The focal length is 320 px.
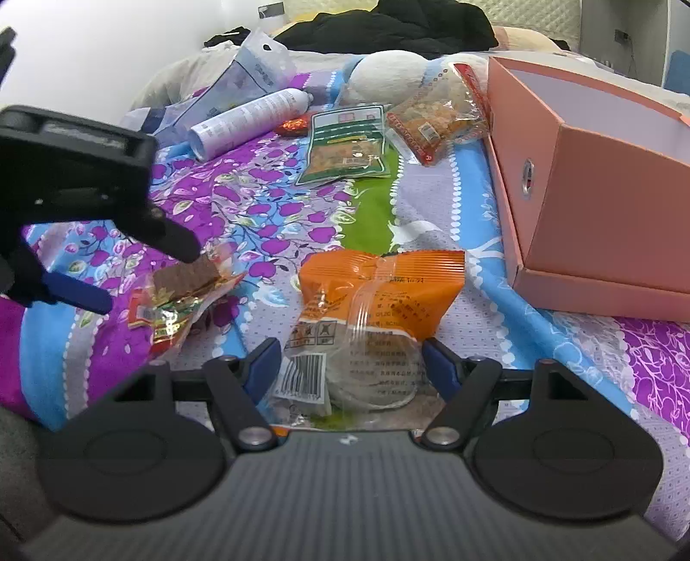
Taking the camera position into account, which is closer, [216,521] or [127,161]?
[216,521]

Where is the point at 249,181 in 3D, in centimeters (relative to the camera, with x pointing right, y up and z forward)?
(-11.2, 9.6, 33.6)

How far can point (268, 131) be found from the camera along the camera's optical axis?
0.464 metres

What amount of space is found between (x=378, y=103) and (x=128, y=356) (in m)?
0.398

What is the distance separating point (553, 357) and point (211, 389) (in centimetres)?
15.2

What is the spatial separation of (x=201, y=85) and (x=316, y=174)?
22.04 inches

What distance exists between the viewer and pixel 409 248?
238 millimetres

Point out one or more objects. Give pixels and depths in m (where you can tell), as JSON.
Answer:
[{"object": "green snack packet", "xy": [346, 145], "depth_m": 0.372}, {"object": "white spray can", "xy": [250, 121], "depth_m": 0.424}, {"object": "open salmon-pink cardboard box", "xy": [604, 229], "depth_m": 0.133}, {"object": "clear plastic bag", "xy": [253, 73]}, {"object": "red snack packet", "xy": [436, 123], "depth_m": 0.332}, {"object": "brown stick packet", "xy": [184, 289], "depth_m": 0.202}]

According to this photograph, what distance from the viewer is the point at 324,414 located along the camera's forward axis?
0.123 metres

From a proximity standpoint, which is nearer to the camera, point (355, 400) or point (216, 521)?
point (216, 521)

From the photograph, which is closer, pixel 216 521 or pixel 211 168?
pixel 216 521

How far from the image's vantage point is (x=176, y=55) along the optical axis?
4.074ft

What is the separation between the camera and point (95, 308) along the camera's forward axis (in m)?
0.169

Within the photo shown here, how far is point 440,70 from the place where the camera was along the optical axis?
0.373 metres

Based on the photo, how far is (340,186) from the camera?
310 millimetres

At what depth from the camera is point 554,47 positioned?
0.807 meters

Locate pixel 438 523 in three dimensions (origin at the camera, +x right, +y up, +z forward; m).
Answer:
(0.013, -0.038, 0.035)

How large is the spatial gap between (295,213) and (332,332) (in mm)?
171
